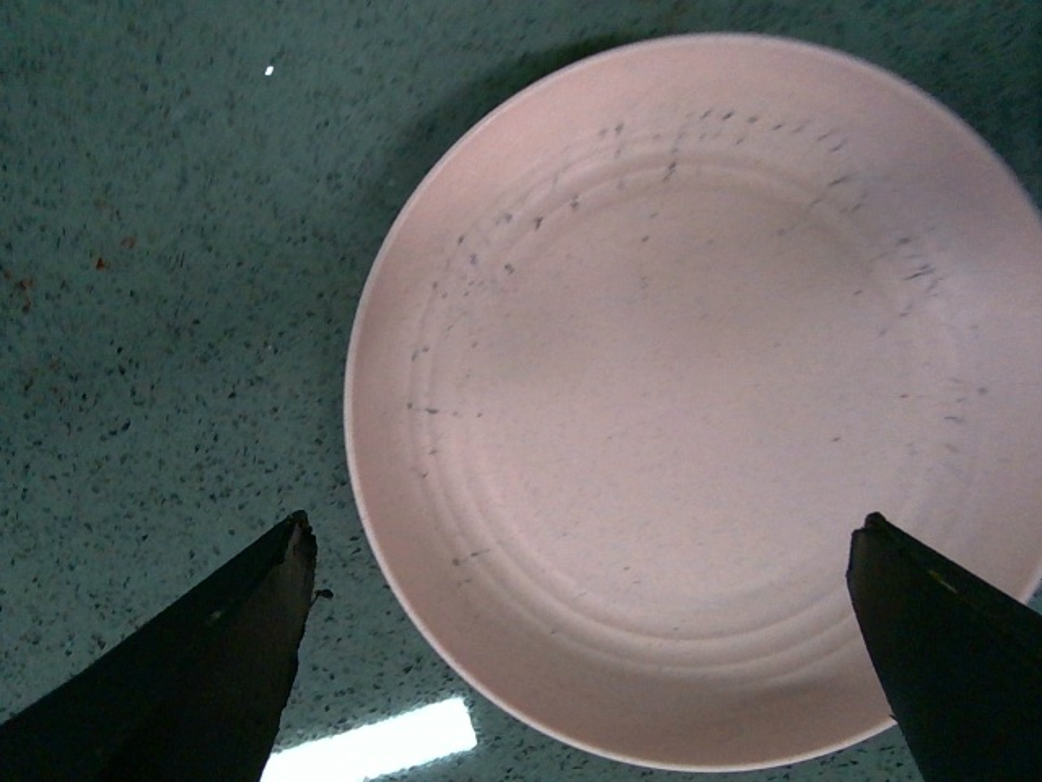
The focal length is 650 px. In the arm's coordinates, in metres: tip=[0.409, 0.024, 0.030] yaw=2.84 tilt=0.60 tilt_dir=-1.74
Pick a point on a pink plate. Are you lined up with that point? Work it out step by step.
Pink plate: pixel (704, 310)
Spot straight below the gripper: (569, 487)
Offset right in the picture ≈ 0.045 m
Offset up in the picture ≈ 0.062 m
Picture right, in the arm's axes = (cos(yaw), sin(yaw)) = (cos(2.84), sin(2.84)) = (-0.955, 0.297)
Picture up, in the arm's axes = (-sin(yaw), cos(yaw)) = (-0.297, -0.955)
Move = offset right · picture right + offset up · picture up = 0.045 · (-0.955, 0.297) + 0.062 · (-0.297, -0.955) = (-0.061, -0.046) m
New position = tip + move = (0.409, 0.024) + (-0.061, -0.046) = (0.348, -0.022) m
Distance to move = √((-0.061)² + (-0.046)²) = 0.076 m
Lined up (within 0.02 m)? 0.076 ≥ 0.02, so no
